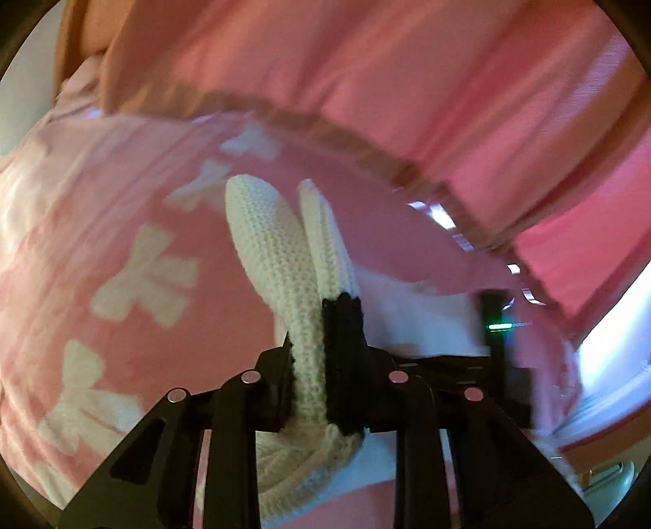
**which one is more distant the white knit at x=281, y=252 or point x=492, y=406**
white knit at x=281, y=252

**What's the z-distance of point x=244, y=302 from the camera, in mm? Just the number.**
244

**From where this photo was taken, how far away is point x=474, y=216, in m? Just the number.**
0.518

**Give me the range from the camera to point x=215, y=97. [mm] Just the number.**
303

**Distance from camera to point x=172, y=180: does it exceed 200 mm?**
yes

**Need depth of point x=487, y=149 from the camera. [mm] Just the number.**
383

